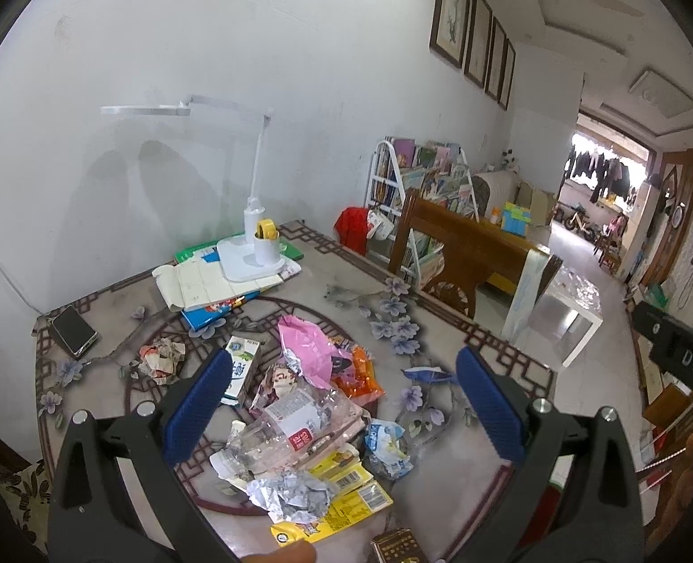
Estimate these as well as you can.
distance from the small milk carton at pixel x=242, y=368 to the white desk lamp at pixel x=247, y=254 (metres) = 0.329
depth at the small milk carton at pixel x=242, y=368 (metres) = 0.377
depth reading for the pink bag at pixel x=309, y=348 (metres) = 0.331
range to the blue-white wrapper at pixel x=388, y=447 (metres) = 0.309
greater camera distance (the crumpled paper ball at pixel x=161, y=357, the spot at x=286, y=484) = crumpled paper ball at pixel x=161, y=357
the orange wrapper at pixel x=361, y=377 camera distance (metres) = 0.387
